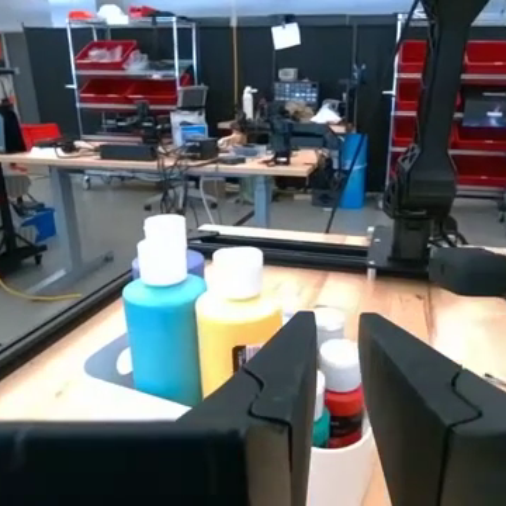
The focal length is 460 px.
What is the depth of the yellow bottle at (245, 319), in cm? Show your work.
Real span: about 4.6 cm
Endpoints: (196, 324), (282, 317)
Apparent span = sqrt((282 - 196)^2 + (324 - 317)^2) = 86 px
Distance = focal length * real span / apparent span = 460 * 4.6 / 86 = 24.6 cm
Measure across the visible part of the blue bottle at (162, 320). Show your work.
Real span: about 11.8 cm
Endpoints: (160, 397), (167, 216)
Apparent span = sqrt((167 - 160)^2 + (397 - 216)^2) = 181 px
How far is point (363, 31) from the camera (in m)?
4.336
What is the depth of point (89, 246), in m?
3.309
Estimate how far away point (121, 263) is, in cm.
303.0
